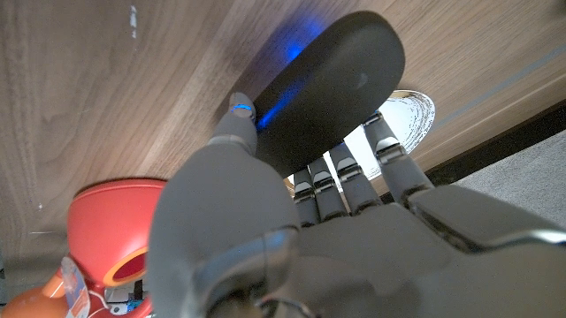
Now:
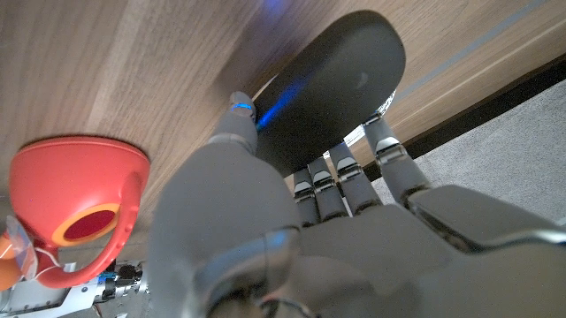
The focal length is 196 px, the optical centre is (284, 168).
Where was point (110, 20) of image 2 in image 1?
[178, 84]
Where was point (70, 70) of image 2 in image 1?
[135, 125]
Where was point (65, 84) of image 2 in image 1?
[128, 137]
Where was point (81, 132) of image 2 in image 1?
[133, 175]
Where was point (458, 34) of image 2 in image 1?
[498, 70]
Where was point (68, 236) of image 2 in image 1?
[116, 277]
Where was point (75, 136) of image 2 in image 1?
[127, 179]
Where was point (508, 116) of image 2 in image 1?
[550, 143]
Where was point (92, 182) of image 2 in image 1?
[141, 224]
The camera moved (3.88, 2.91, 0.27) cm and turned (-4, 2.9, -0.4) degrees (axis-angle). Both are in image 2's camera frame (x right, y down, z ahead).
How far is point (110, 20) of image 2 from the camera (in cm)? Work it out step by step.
In image 1: (178, 84)
Lens distortion: small, but non-square pixels can throw off triangulation
Estimated depth ≈ 15.3 cm
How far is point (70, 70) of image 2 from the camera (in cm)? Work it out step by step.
In image 1: (135, 125)
Lens distortion: small, but non-square pixels can throw off triangulation
Estimated depth ≈ 17.4 cm
